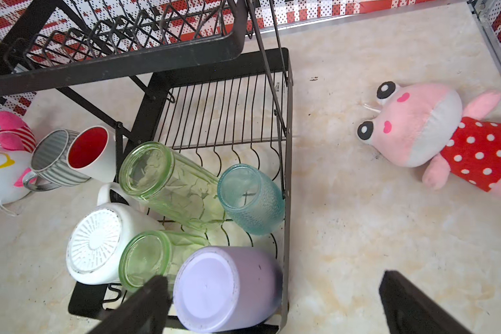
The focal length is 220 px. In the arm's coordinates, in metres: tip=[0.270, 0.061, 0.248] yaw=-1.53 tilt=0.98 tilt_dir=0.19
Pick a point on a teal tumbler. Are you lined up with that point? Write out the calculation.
Teal tumbler: at (250, 195)
Spot straight below the gripper: (311, 296)
Error right in the image: about -0.056 m
Error up in the image: about 0.094 m
Image right, in the arm's axes = (cos(yaw), sin(yaw)) = (cos(-1.53), sin(-1.53)) = (0.041, -0.999)
Image up, in the arm's axes = (-sin(yaw), cos(yaw)) = (0.999, 0.041)
Move = error right * image right + error up * image up = -0.056 * (0.041, -0.999) + 0.094 * (0.999, 0.041) = (0.092, 0.060) m
New position = tip + move = (0.270, 0.061) + (0.092, 0.060) = (0.362, 0.121) m
Distance to move = sqrt(0.092^2 + 0.060^2) = 0.110 m
Lined up (within 0.02 m)? 0.110 >= 0.02, so no
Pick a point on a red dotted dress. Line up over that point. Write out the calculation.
Red dotted dress: at (484, 150)
Spot straight below the gripper: (311, 296)
Error right in the image: about 0.222 m
Error up in the image: about 0.146 m
Image right, in the arm's axes = (cos(yaw), sin(yaw)) = (cos(-1.53), sin(-1.53)) = (0.041, -0.999)
Image up, in the arm's axes = (-sin(yaw), cos(yaw)) = (0.999, 0.041)
Move = error right * image right + error up * image up = 0.222 * (0.041, -0.999) + 0.146 * (0.999, 0.041) = (0.155, -0.216) m
New position = tip + move = (0.270, 0.061) + (0.155, -0.216) = (0.425, -0.155) m
Distance to move = sqrt(0.155^2 + (-0.216)^2) = 0.266 m
Already lined up (within 0.02 m)? 0.266 >= 0.02, so no
